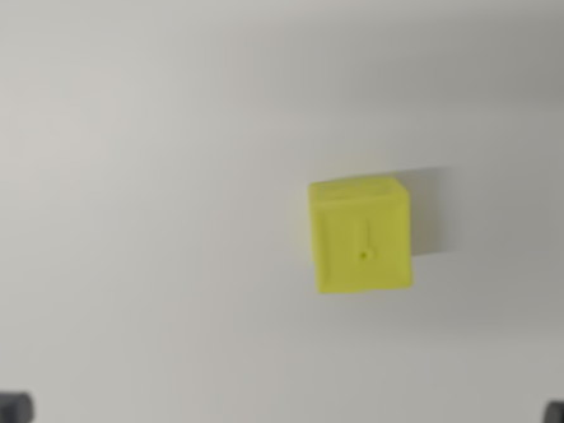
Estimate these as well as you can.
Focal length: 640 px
the depth at the surface at 374,120 (cm)? No need to be exact.
~39 cm
How far is the surface at 458,134 from me, looking through this camera (cm)? No need to be exact.
~39 cm
Next, the distance between the surface at 424,377 and the surface at 394,391. (in cm) No need to be exact.
~2 cm
Depth to the surface at 312,399, please. (in cm) No need to be exact.
~43 cm
